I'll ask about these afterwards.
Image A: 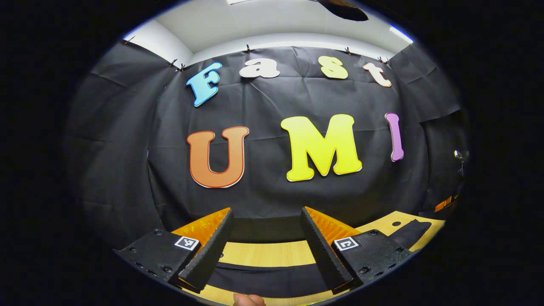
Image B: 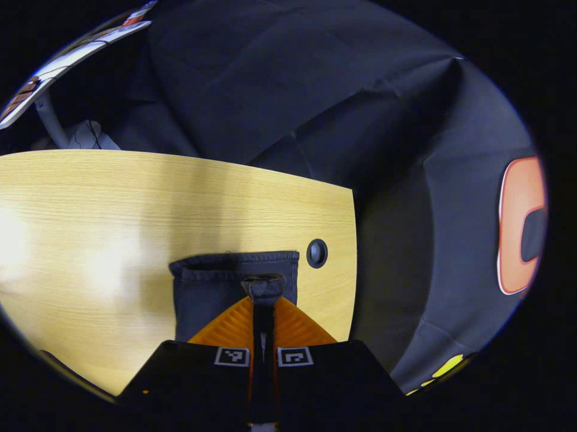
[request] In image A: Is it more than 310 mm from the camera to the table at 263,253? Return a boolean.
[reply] true
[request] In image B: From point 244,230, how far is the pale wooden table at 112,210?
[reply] approximately 172 mm
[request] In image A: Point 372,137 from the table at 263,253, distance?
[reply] approximately 769 mm
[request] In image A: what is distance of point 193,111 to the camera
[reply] approximately 525 mm
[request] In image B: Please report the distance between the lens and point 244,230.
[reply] approximately 250 mm
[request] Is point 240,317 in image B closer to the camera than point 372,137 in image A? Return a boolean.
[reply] true
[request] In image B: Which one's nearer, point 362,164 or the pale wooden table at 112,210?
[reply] the pale wooden table at 112,210
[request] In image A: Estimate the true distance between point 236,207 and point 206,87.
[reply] approximately 631 mm
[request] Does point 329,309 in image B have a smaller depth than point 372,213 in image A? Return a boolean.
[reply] true
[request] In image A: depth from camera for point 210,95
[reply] approximately 524 mm
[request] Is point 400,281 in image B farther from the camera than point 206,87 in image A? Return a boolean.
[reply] false
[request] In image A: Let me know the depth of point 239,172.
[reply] approximately 506 mm
